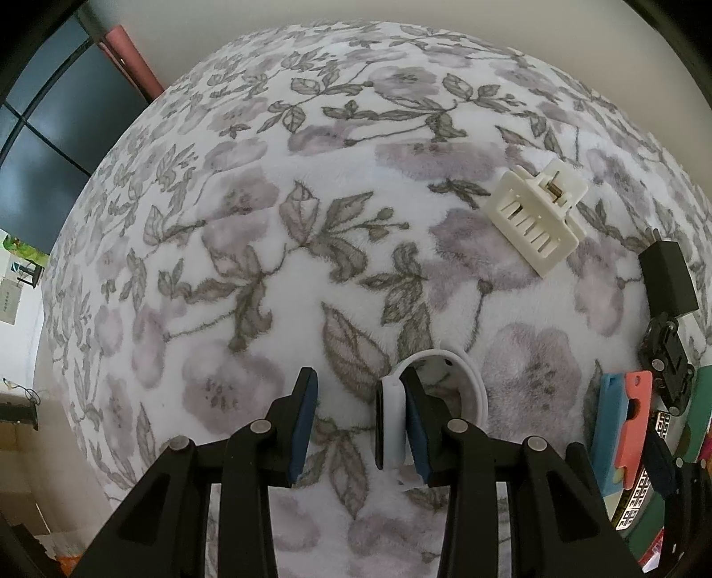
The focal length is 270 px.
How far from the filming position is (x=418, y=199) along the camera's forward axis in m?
0.147

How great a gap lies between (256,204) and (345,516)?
19.5 cm

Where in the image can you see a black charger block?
(668, 278)

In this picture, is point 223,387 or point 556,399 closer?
point 556,399

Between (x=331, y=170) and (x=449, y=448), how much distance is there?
0.523 feet

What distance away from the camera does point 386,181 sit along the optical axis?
0.152m

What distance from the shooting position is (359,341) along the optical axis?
13.3 centimetres

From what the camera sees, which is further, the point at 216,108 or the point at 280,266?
the point at 216,108

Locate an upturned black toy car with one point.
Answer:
[665, 363]

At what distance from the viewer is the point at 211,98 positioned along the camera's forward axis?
0.247m

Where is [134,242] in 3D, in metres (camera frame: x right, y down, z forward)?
(-0.209, -0.059, 0.191)

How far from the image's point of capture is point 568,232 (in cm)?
9.6

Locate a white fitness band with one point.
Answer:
(392, 427)

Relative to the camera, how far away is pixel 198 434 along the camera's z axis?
0.134 meters

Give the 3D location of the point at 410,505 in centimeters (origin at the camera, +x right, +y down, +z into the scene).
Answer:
(2.8, 10.0, 10.7)

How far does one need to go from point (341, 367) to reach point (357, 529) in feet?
0.297

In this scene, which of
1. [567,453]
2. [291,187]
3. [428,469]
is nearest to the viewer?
[428,469]

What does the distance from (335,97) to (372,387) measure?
236 millimetres

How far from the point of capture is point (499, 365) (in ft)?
0.389

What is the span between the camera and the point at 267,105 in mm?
208
